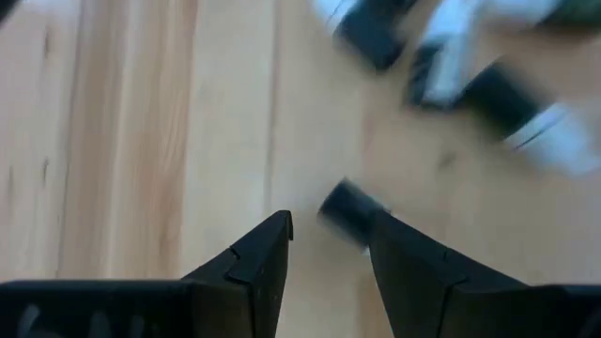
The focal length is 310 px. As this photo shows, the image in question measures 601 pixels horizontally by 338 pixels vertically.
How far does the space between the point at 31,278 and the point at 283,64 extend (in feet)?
0.613

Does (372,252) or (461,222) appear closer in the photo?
(372,252)

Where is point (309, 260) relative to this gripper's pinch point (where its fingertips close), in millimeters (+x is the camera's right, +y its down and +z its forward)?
(-7, 21, 26)

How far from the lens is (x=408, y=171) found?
12.9 cm

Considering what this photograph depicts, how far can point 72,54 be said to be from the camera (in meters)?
0.179

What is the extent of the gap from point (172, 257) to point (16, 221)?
0.109 metres

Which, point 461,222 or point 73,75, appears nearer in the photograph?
point 461,222

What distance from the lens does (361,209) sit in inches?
4.88

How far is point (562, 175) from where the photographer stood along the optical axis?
0.115 m

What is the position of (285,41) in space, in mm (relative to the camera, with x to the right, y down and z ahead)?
(-8, -63, 147)

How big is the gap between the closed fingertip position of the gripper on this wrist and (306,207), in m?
0.030

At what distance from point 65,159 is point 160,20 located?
0.317 feet

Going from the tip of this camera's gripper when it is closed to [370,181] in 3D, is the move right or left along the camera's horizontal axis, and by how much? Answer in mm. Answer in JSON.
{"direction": "right", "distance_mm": 19}

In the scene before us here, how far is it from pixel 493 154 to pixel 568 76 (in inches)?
1.60

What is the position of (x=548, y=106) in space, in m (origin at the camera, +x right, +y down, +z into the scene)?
(0.086, -0.023, 0.105)

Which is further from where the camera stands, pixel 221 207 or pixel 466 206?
pixel 221 207

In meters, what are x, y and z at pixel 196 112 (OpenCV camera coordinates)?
(-0.054, -0.031, 0.156)

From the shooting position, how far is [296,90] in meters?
0.144

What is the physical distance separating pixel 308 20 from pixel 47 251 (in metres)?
0.192

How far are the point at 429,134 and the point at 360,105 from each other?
0.106 ft

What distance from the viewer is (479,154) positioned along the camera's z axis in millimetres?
123

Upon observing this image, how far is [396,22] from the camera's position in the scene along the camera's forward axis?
0.432 feet

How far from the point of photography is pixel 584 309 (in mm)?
34

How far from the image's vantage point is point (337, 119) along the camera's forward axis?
13.8cm

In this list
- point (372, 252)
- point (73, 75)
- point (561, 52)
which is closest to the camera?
point (372, 252)

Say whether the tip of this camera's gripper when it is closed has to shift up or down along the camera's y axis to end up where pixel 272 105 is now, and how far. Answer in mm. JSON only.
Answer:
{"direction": "up", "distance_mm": 51}

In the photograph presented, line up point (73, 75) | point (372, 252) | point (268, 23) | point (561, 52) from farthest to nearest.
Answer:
point (73, 75), point (268, 23), point (561, 52), point (372, 252)
